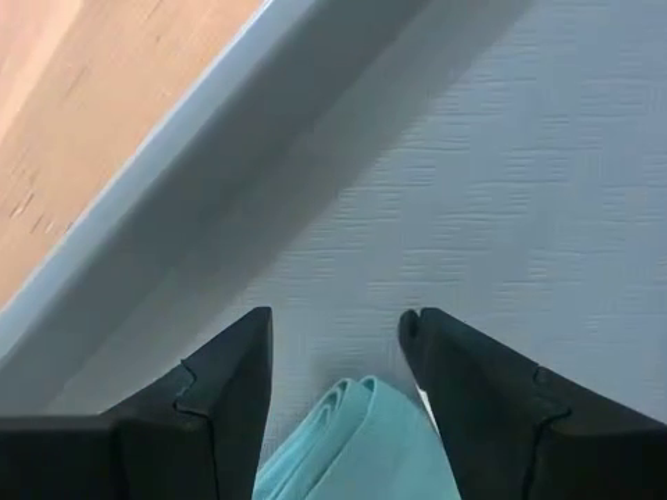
Please tell me the depth of the point at (596,32) as seen from the camera. -> 11.4 cm
Which is farther away in this picture, the tray floor at (531,181) or the point at (467,385)? -> The tray floor at (531,181)
Please report the distance between the lens and the point at (659,229). -> 12.3 cm
i need the depth for the point at (653,43) -> 11.5 cm
Give me the depth of the point at (185,192). -> 11.3 cm
How much is the distance from the tray floor at (531,181) to the point at (644,215)? -> 3.2 cm
So how far away from us is the point at (31,320) in this picture? -> 11.3 cm
